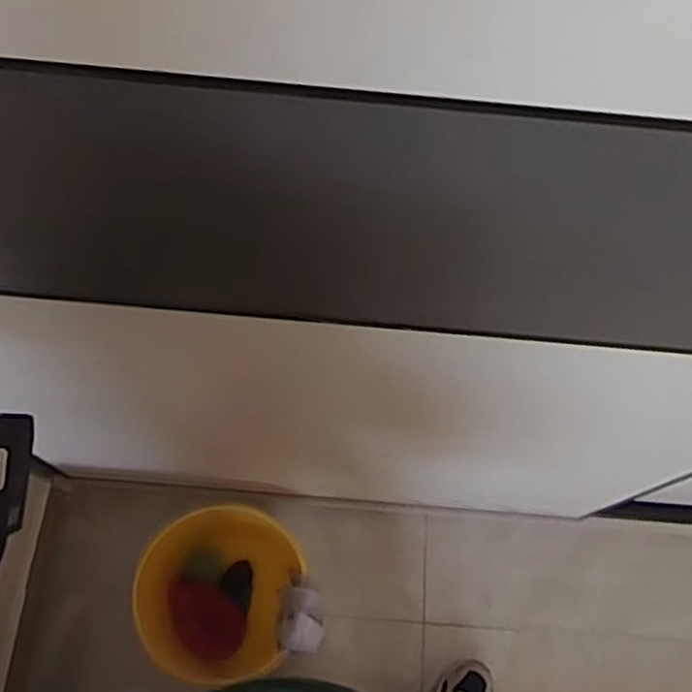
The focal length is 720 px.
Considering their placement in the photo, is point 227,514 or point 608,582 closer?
point 227,514

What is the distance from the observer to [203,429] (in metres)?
1.184

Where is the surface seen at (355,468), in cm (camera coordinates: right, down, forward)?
(1.6, 21.9, 128.1)

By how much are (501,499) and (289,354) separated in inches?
18.36

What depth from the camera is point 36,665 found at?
3.706 ft

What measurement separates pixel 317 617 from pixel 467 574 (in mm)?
342

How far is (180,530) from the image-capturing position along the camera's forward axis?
1.093 metres

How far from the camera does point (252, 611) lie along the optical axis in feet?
4.054

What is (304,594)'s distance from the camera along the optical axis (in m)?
1.040

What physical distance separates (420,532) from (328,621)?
0.223 m

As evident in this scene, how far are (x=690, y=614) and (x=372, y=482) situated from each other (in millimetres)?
618

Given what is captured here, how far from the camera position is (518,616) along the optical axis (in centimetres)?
126.4

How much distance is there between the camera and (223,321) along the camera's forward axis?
3.759ft

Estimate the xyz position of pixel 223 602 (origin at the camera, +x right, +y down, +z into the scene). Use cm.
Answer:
(-19.6, 41.0, 114.6)

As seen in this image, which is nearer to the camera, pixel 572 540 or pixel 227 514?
pixel 227 514

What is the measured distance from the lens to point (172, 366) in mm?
1124

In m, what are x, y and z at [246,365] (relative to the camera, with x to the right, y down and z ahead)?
(-0.164, 0.033, 1.187)

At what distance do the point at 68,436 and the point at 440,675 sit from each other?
28.95 inches

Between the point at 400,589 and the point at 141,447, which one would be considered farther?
the point at 400,589

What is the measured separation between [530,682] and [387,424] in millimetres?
505

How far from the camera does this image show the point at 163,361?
1.115 metres
